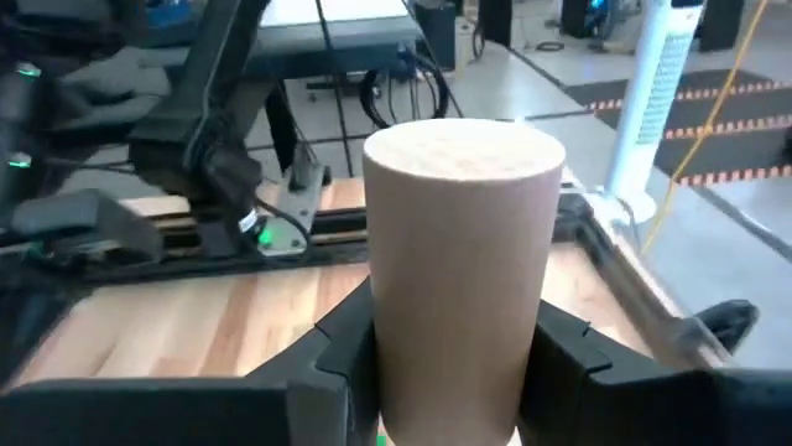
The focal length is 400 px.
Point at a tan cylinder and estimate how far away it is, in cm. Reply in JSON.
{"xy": [463, 174], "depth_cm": 5.7}
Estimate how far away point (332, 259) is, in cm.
41.5
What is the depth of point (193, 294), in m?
0.40
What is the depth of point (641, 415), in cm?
4.7
